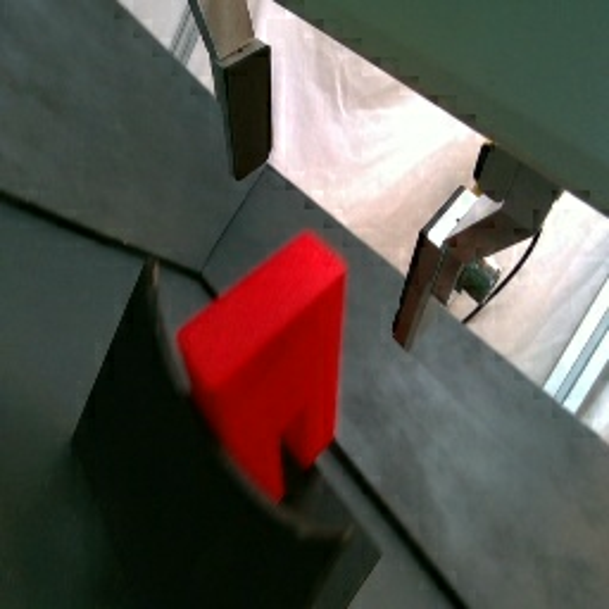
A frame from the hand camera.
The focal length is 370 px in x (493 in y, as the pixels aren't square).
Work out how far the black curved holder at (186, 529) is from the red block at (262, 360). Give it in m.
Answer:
0.053 meters
